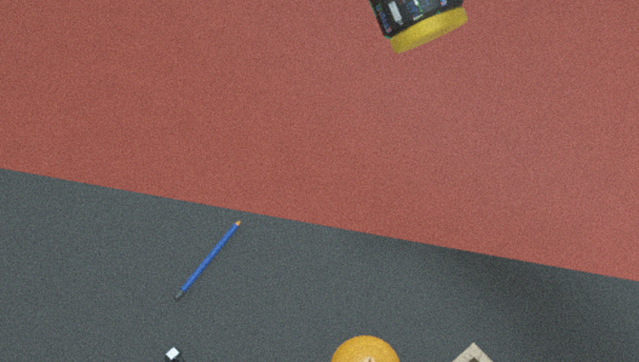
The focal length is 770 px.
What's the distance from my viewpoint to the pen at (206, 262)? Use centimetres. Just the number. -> 96.0
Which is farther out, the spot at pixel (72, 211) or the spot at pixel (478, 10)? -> spot at pixel (478, 10)
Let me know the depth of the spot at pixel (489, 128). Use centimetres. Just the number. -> 216.3
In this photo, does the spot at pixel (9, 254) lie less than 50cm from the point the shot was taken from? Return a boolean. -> False
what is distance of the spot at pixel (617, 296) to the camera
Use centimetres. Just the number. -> 98.3
